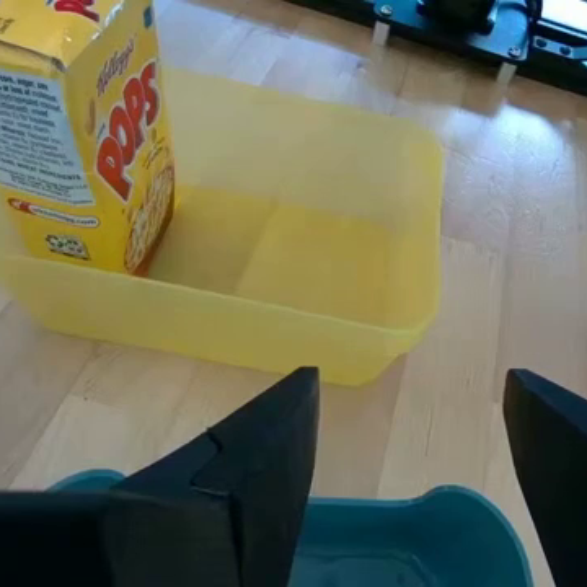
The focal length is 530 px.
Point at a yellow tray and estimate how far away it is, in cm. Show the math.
Position in the image: (294, 282)
Edges: (173, 351), (223, 80)
Size in the image = sqrt((223 - 173)^2 + (351 - 80)^2) = 276 px
Real size: about 13.3 cm
Depth = focal length * real size / size in the image = 530 * 13.3 / 276 = 25.5 cm
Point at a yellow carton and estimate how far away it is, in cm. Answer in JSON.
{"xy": [48, 64], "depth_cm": 15.6}
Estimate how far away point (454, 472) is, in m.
0.240
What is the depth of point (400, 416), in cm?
25.0
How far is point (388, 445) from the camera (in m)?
0.241
